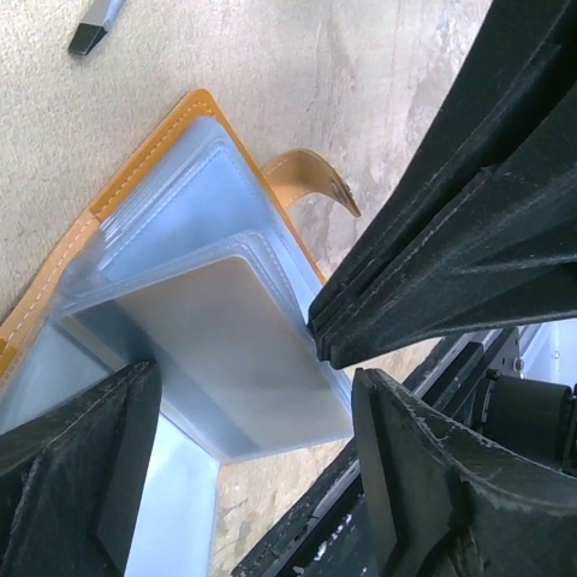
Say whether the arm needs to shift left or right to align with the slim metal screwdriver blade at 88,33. Left.
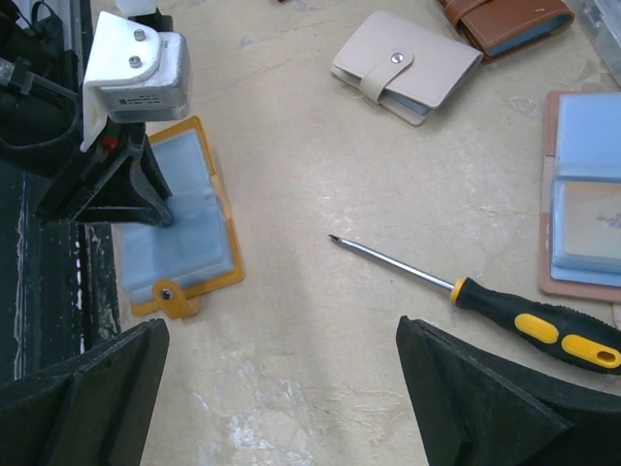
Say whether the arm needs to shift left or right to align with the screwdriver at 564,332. Right.
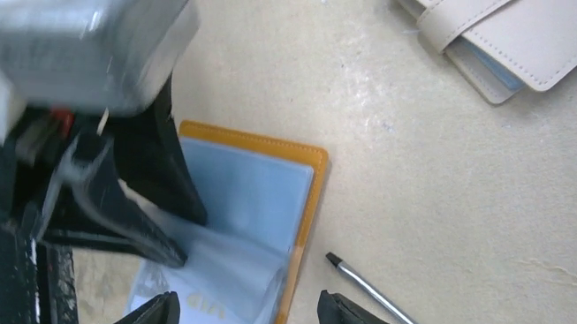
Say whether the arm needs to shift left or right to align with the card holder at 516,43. Right.
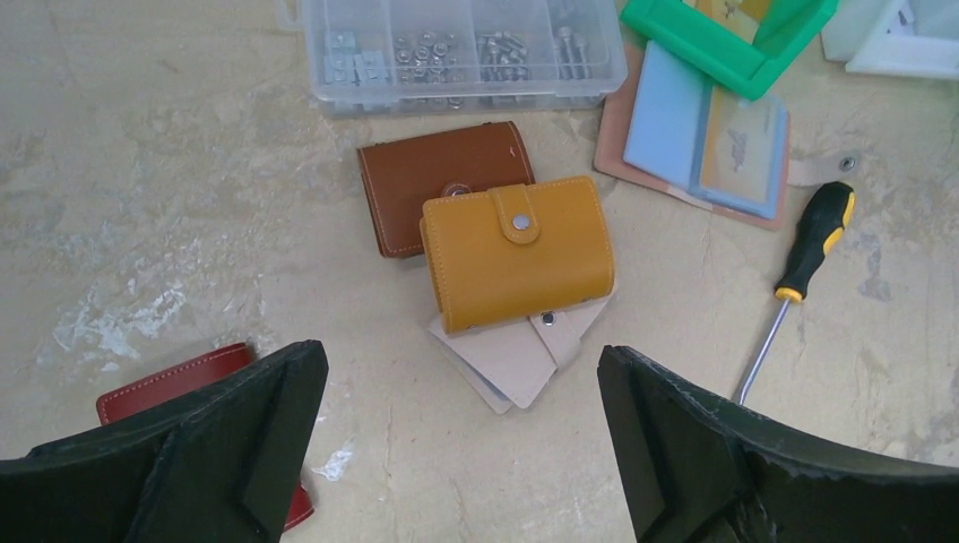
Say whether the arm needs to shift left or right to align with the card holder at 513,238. Right.
